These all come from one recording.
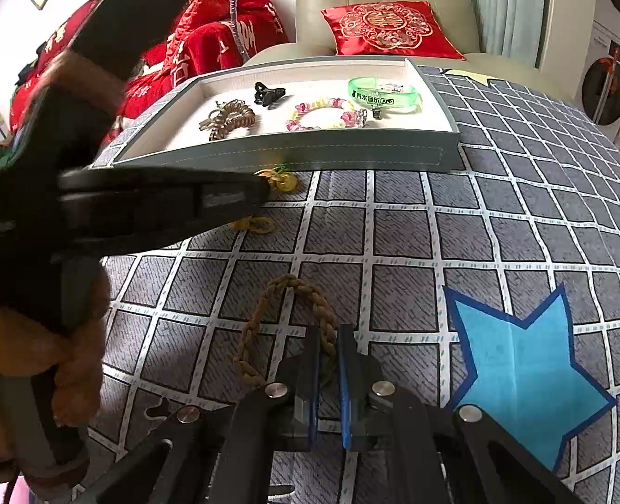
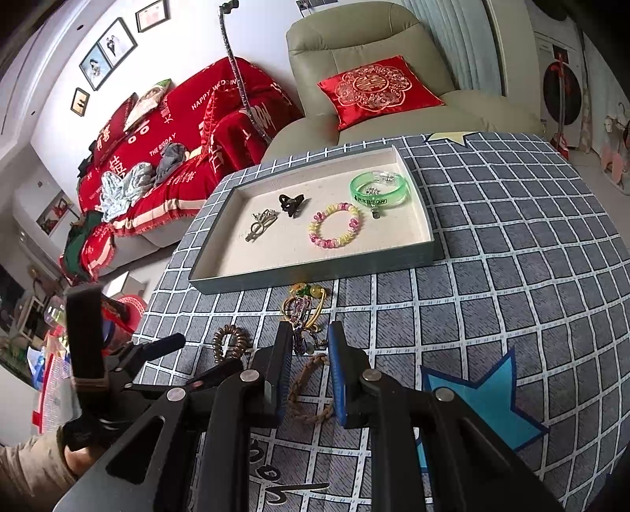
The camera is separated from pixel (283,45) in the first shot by 74 cm.
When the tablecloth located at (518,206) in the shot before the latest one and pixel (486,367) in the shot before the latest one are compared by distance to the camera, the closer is pixel (486,367) in the shot before the latest one.
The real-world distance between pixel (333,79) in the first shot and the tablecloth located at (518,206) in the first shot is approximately 28 cm.
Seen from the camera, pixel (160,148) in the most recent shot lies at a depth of 139 cm.
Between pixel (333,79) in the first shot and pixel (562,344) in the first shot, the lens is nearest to pixel (562,344) in the first shot.
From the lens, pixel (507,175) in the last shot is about 24 cm away.
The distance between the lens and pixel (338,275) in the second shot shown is 24 cm.
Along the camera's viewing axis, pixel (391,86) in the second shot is 68 cm out.
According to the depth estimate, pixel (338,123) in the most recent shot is 86 cm from the camera.
